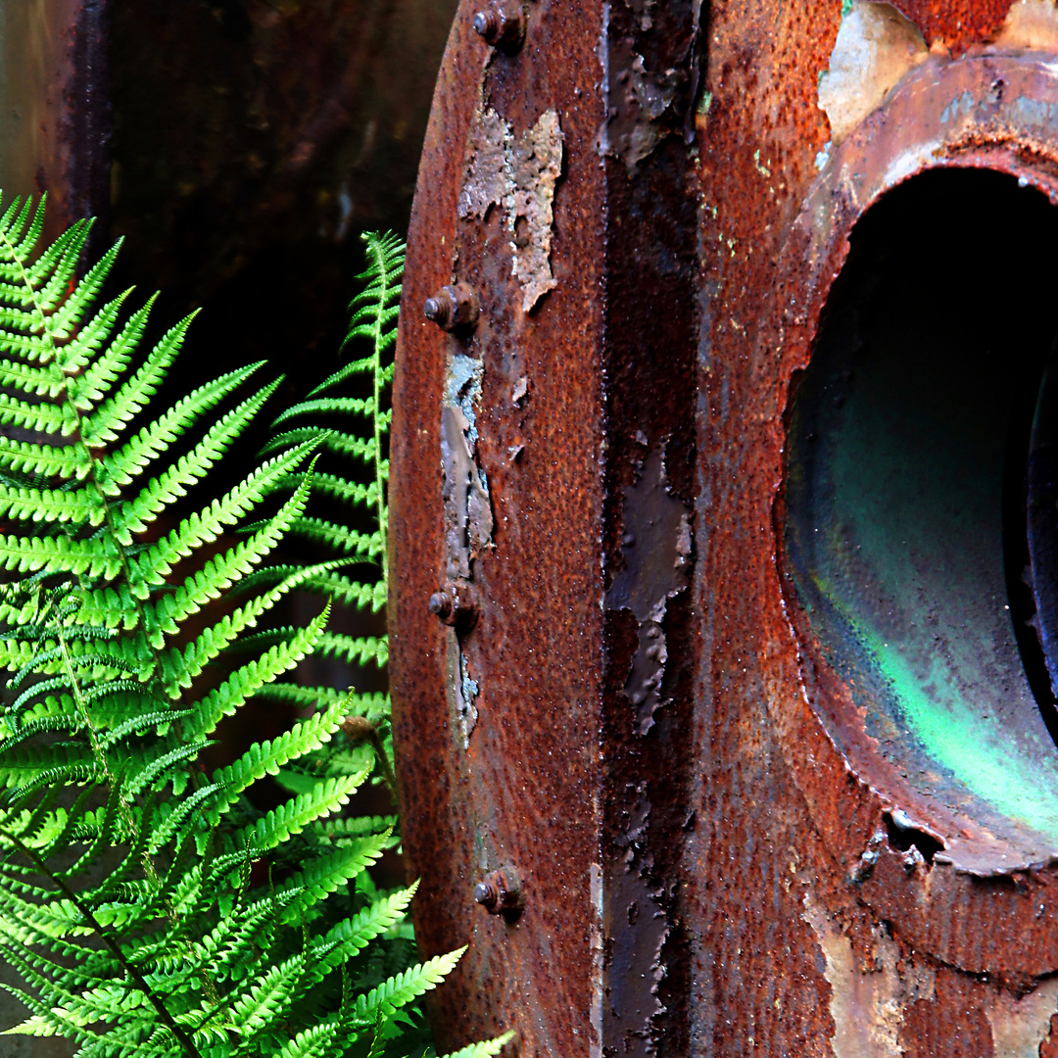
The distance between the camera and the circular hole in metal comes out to 97 cm.
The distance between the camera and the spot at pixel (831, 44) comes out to 93 cm.
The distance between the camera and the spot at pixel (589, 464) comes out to 102 cm.
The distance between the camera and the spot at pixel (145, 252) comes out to 132 cm.
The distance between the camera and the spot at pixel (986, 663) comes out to 96 cm.
